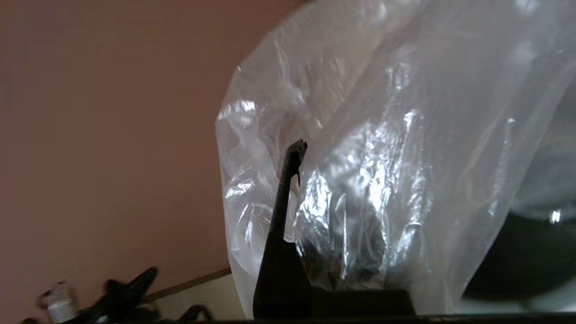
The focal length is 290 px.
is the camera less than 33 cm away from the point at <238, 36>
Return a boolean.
False
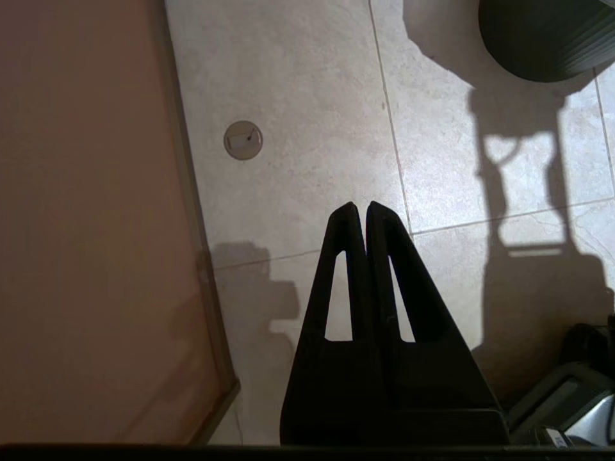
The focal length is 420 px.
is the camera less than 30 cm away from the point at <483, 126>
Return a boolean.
False
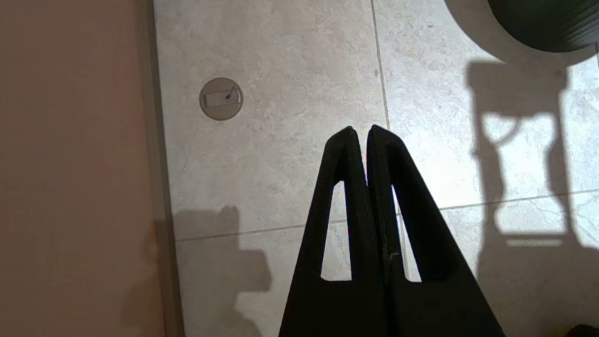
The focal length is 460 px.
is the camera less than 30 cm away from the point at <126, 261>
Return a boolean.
False
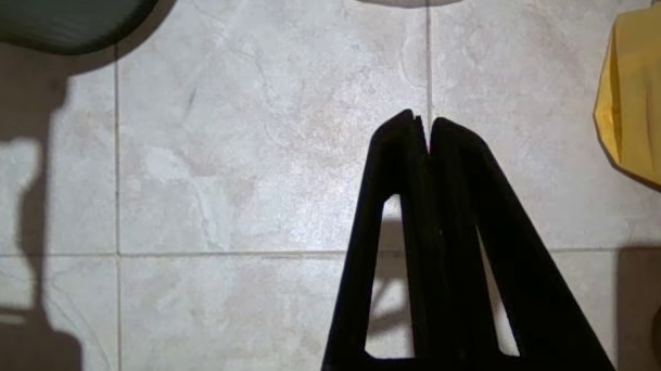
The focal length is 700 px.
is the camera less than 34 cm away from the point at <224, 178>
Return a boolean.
False
